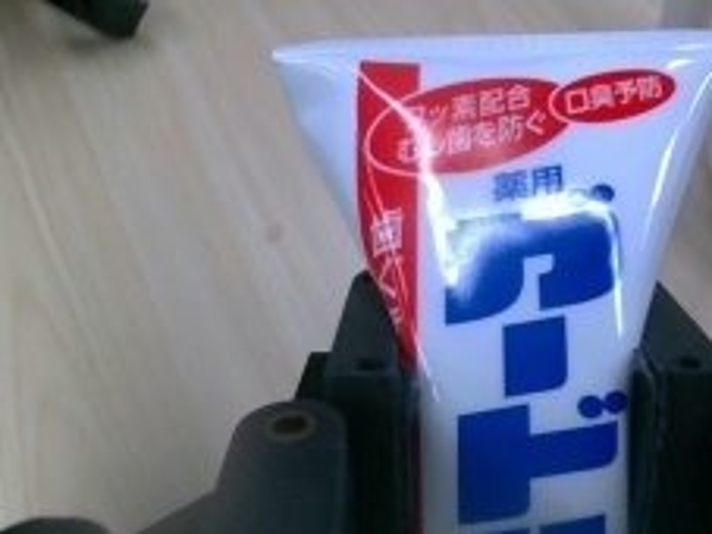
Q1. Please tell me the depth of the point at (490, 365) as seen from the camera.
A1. Approximately 7.9 centimeters.

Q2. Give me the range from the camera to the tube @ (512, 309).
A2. Approximately 7.7 centimeters.

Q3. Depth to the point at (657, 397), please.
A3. Approximately 7.3 centimeters.

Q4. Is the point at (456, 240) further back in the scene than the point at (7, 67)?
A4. Nope.

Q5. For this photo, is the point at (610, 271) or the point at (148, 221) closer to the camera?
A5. The point at (610, 271).

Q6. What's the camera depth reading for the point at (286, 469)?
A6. Approximately 6.4 centimeters.

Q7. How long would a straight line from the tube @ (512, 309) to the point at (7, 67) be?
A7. Approximately 28.3 centimeters.

